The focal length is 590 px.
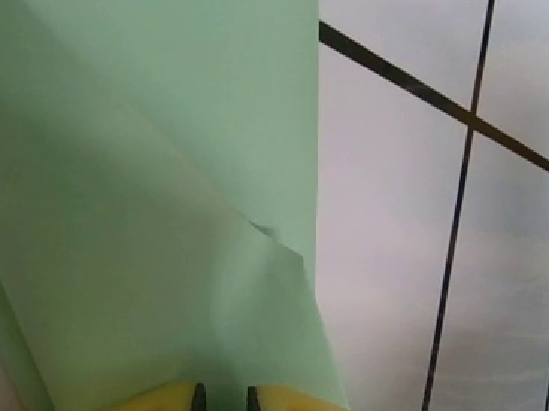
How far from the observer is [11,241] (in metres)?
0.070

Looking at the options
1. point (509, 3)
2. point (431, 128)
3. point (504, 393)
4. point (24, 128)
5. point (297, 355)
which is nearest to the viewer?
point (24, 128)

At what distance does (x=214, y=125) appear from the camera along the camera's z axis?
0.094 metres

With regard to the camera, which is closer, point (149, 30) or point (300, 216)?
point (149, 30)

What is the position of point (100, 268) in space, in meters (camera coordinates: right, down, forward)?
(-0.024, 0.009, 0.079)

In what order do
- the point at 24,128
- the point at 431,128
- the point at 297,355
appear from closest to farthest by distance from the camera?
the point at 24,128 < the point at 297,355 < the point at 431,128

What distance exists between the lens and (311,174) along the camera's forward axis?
0.380ft

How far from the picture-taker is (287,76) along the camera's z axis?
10.8 centimetres

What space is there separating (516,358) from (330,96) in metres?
0.135

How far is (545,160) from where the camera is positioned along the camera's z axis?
0.209 meters

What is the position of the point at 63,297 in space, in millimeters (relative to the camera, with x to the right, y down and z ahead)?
(-28, 12, 75)

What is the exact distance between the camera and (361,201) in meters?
0.130

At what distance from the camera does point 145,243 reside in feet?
0.275

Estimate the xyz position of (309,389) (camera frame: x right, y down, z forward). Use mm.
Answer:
(7, 36, 117)

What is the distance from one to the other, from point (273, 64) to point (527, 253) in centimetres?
13.7

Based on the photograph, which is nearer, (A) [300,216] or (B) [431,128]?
(A) [300,216]

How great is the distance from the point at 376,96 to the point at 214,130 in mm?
49

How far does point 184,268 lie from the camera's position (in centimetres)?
8.9

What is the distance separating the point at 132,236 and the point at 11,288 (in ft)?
0.058

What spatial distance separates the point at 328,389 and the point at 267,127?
2.23 inches

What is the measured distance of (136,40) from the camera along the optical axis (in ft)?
0.269

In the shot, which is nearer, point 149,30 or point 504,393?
point 149,30

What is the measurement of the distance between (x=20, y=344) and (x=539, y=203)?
182mm
